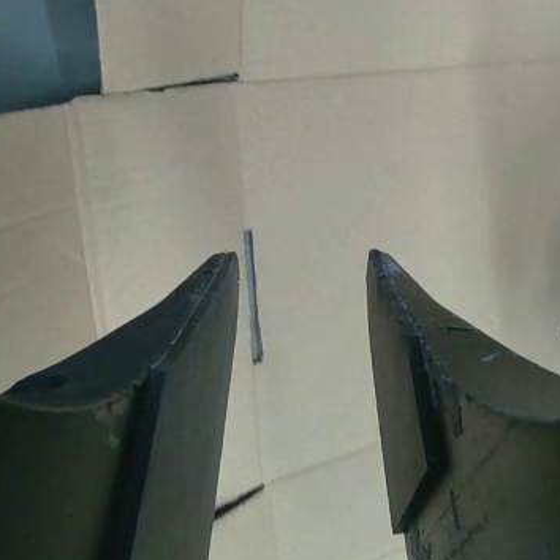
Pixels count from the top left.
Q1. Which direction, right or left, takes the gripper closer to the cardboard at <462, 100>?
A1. right

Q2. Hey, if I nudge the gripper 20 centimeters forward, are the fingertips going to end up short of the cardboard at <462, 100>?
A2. No

